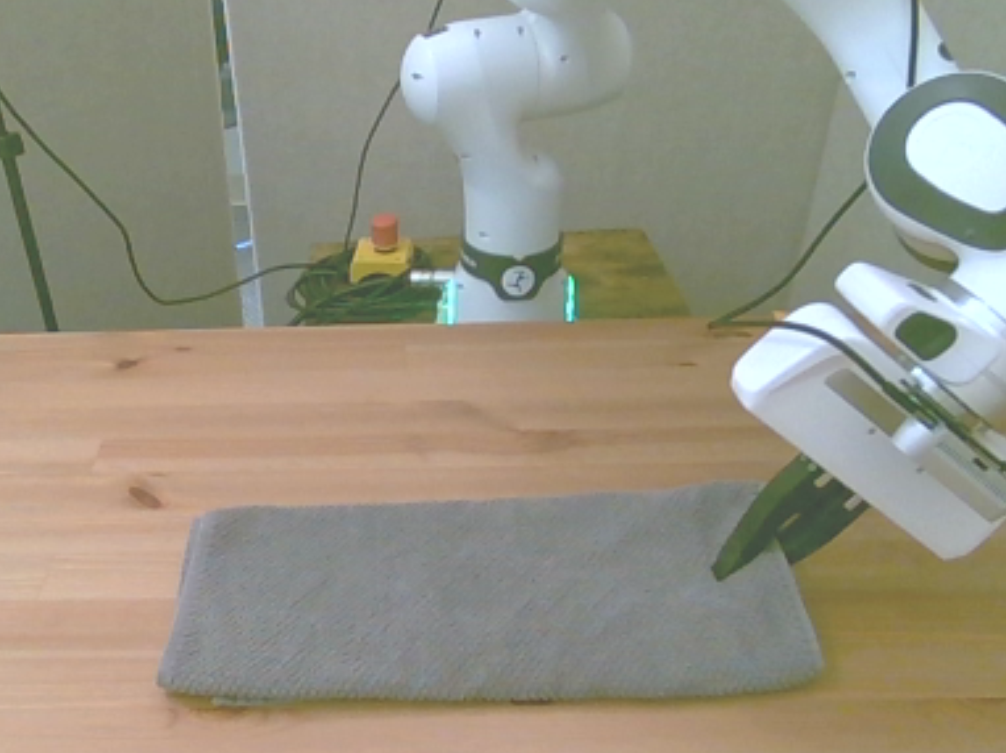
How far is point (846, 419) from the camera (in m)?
0.596
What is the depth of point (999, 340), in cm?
55.3
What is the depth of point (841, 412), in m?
0.594
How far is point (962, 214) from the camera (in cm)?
55.9
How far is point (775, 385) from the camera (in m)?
0.584
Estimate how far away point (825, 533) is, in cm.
64.2
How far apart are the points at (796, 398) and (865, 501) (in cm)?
9.6
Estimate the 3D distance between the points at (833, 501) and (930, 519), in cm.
5.9
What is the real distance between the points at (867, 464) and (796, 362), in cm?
9.0
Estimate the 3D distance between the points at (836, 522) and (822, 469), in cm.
4.2
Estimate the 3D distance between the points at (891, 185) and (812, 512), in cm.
20.0
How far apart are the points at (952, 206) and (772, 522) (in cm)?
20.8
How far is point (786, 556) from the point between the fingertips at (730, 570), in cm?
3.6
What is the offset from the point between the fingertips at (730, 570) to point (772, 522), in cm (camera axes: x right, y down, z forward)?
1.5, -3.4, -3.1
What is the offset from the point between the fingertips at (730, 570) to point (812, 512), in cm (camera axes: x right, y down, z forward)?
4.0, -4.1, -2.9
